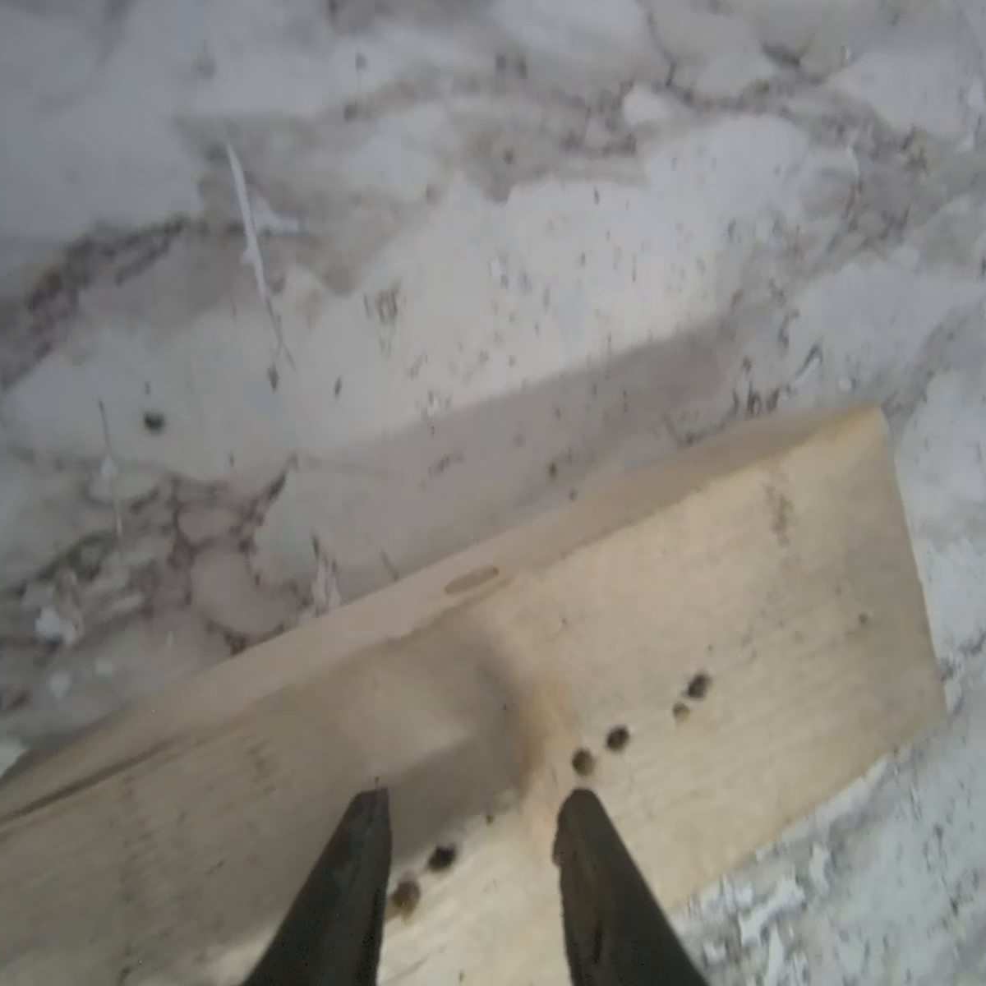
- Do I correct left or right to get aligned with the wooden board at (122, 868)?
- The wooden board at (122, 868)? left.
